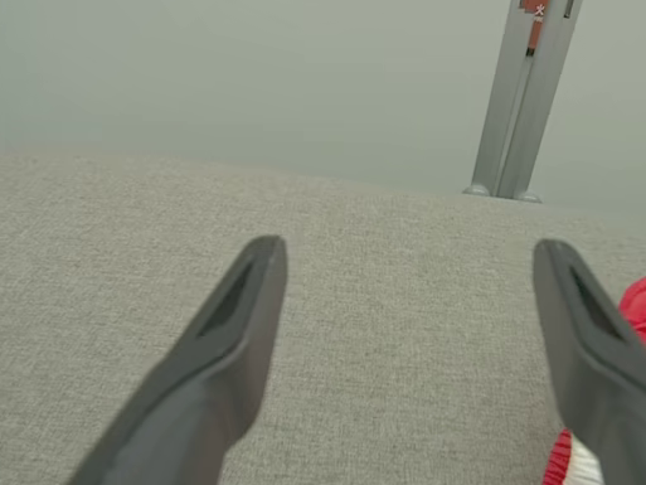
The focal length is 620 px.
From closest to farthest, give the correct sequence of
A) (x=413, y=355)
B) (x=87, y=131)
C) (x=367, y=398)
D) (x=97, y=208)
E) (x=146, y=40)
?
(x=367, y=398) → (x=413, y=355) → (x=97, y=208) → (x=146, y=40) → (x=87, y=131)

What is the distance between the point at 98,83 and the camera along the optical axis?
2.565 ft

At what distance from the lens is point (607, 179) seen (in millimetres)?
778

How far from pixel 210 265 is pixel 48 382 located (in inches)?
4.18

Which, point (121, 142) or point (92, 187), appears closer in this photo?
point (92, 187)

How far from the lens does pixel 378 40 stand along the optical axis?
720 millimetres

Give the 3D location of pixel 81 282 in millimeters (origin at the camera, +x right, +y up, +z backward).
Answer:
(-125, -21, -333)

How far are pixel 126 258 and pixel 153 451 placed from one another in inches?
11.72

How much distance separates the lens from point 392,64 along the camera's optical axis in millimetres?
733

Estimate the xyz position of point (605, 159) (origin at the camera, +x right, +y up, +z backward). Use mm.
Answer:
(371, 110, -766)

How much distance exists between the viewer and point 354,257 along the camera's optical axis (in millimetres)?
367

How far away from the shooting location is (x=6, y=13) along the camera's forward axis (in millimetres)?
748

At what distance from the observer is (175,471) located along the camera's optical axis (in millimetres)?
69

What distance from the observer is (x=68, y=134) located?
2.694 ft

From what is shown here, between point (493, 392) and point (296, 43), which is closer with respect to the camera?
point (493, 392)

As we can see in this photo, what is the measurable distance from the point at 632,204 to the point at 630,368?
816mm

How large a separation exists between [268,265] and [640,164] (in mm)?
799

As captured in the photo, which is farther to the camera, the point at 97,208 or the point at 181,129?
the point at 181,129

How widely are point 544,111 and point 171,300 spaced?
0.585 meters

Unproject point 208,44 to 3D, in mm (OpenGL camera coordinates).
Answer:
(-135, 238, -743)

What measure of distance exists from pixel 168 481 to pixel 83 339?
0.810ft

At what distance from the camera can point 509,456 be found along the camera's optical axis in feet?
0.814

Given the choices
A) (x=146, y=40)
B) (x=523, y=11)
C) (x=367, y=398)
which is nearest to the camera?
(x=367, y=398)
